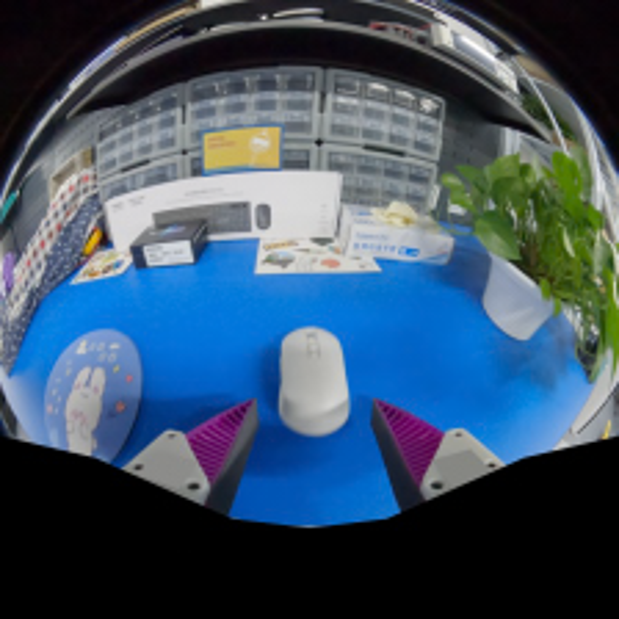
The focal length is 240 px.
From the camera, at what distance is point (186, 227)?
1.289ft

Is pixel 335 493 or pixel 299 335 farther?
pixel 299 335

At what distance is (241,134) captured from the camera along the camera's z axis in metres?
0.33

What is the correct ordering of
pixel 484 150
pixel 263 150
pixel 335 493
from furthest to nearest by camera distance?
1. pixel 484 150
2. pixel 263 150
3. pixel 335 493

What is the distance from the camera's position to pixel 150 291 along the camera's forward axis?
1.078 ft

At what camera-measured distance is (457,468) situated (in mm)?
63

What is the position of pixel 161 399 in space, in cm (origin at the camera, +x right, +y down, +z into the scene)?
(-15.1, 9.2, 19.9)

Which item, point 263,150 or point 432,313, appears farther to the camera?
point 263,150

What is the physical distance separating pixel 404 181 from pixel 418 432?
534mm

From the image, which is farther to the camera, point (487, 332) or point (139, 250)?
point (139, 250)

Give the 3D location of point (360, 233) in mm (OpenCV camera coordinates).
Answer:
(87, -129, 397)

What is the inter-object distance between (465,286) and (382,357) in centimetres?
26.7

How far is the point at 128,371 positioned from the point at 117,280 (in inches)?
9.85

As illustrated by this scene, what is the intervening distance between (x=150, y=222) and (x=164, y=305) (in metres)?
0.24

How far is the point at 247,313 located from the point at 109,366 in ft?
0.66

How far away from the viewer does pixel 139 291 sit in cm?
32.8

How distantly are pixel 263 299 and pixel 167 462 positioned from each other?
26.8 cm

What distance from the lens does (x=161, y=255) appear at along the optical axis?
0.37 m

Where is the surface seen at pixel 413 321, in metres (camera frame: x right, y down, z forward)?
(0.140, 0.018, 0.308)

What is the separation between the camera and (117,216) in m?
0.38

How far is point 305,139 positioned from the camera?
0.40m

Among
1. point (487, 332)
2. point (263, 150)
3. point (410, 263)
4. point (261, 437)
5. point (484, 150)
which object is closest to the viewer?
point (261, 437)

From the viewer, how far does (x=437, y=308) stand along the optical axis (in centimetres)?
33.3
